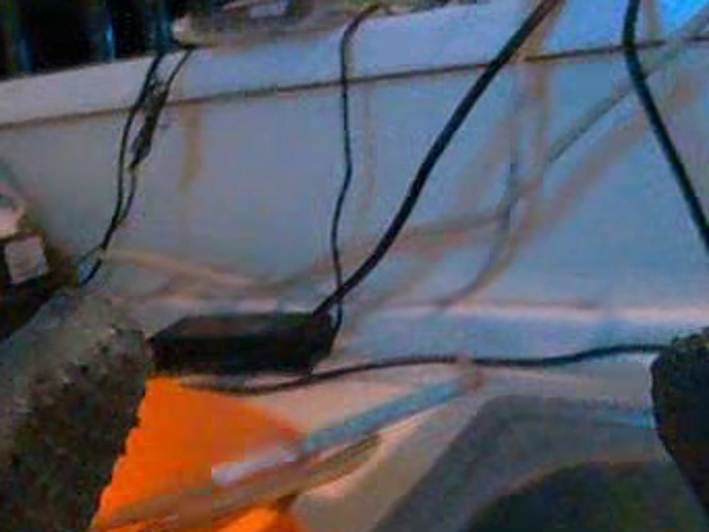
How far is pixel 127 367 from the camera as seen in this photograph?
9.5 cm

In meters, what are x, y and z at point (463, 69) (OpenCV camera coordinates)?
(0.065, -0.119, 0.507)

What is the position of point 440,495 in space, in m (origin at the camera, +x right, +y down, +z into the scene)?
(0.042, 0.114, 0.407)

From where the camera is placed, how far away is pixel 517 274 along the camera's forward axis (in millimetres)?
539

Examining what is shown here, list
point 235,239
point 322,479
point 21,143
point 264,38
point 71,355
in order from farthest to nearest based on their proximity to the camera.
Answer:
1. point 21,143
2. point 235,239
3. point 264,38
4. point 322,479
5. point 71,355

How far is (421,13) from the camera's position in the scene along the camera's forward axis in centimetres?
50.5

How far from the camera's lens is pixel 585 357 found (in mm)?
519

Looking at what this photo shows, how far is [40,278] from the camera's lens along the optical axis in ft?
2.309

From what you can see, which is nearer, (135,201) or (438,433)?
(438,433)

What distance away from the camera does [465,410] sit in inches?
19.21

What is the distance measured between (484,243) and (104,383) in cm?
46.7

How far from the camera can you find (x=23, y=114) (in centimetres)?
70.9

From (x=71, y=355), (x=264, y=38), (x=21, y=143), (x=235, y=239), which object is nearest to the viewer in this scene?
(x=71, y=355)

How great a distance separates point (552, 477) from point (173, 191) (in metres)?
0.379

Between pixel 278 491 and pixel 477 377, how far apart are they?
0.252 metres

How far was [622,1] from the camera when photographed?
0.444m

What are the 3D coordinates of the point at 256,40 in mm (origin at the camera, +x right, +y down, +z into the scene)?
(-66, -150, 554)

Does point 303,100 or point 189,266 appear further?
point 189,266

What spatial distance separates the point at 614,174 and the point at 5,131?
538 millimetres

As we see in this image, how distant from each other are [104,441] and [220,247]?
1.859ft

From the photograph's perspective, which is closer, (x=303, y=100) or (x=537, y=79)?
(x=537, y=79)

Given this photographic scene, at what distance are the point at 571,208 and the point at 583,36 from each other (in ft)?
0.335

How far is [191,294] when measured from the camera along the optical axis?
2.231ft
